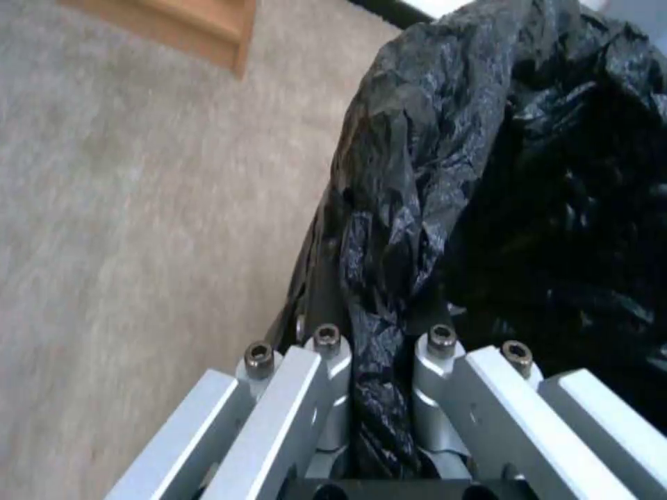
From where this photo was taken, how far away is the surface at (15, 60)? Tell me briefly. Approximately 45.6 centimeters.
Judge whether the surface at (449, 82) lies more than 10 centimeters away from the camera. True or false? True
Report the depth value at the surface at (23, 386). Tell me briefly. Somewhere near 33.8 centimeters.
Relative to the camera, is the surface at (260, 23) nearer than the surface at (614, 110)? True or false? False
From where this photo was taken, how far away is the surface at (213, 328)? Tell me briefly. It's roughly 42.9 centimeters from the lens.
